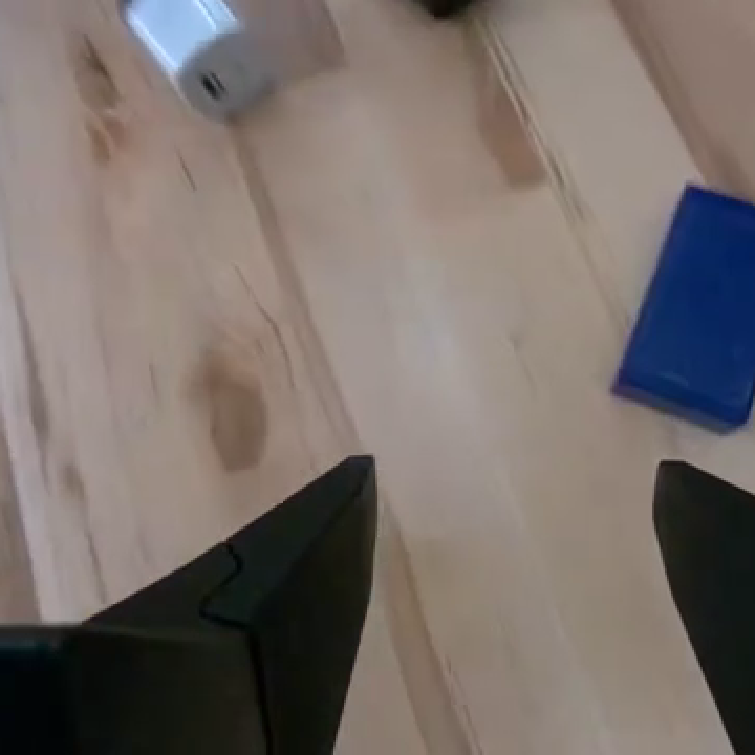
Query: Estimate how far the blue block sits to the left or right of the gripper tips. Report lengths in centimetres. Answer in JSON. Use signs: + is right.
Result: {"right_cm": 5.7}
Query: how far forward must the claw go to be level with the blue block
Report lengths in centimetres. Answer in JSON.
Result: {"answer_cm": 7.8}
Query: Based on the wrist camera, what up or down move of the end effector aligns it with the blue block, in centimetres? Answer in JSON. Count down as positive.
Result: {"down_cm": -1.4}
